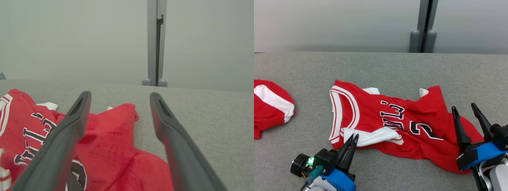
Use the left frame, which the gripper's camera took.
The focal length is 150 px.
Q1. Estimate how far from the lens the jersey seen at [110, 139] is. No need to be exact.
A1. 166 millimetres

Q2. Please tell me whether point [34, 122] or point [220, 46] is farther from the camera.
A2. point [220, 46]

Q3. Depth order question: does point [195, 25] come after point [149, 127] going away from the camera? Yes or no?
A3. yes

Q4. Which one is more in the foreground, point [31, 43] or point [54, 0]?
A4. point [54, 0]

Q5. the depth at point [65, 80]? No need to be exact.
A5. 817 millimetres

